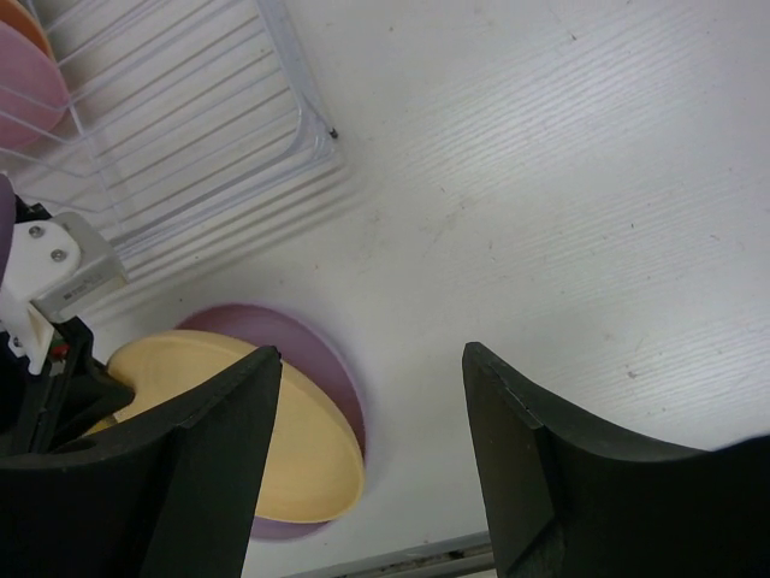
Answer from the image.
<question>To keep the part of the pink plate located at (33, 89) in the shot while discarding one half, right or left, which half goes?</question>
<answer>right</answer>
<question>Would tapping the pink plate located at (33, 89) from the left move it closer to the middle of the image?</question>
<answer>yes</answer>
